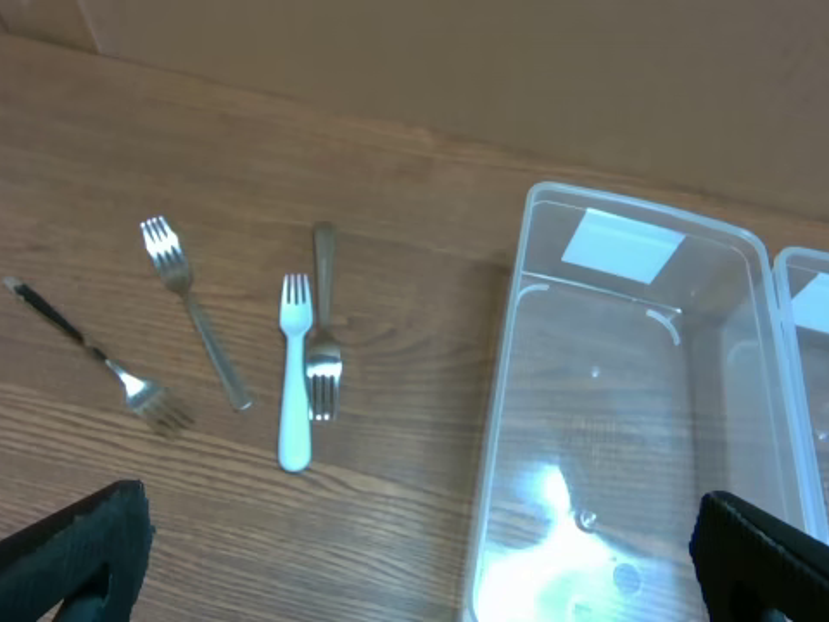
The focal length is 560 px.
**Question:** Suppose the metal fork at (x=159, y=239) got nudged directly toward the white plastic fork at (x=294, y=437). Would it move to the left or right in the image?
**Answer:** right

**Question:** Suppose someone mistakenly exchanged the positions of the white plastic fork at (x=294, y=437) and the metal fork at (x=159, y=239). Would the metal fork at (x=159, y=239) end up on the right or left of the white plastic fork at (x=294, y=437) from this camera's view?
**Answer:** right

